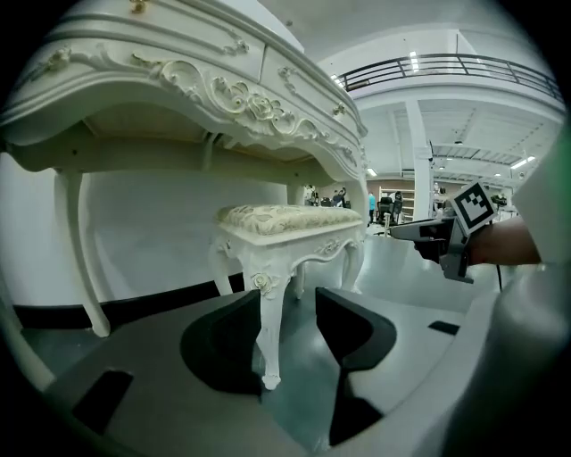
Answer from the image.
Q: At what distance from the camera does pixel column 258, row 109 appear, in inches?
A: That's 5.4 inches.
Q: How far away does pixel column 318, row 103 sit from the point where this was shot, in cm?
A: Looks like 21.7 centimetres.
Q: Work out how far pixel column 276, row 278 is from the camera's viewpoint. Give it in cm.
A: Roughly 16.9 centimetres from the viewpoint.
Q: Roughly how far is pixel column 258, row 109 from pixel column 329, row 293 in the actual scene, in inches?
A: I'd say 8.4 inches.
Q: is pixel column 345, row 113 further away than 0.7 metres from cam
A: No
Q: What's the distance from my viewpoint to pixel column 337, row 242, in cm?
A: About 27.1 centimetres from the camera.
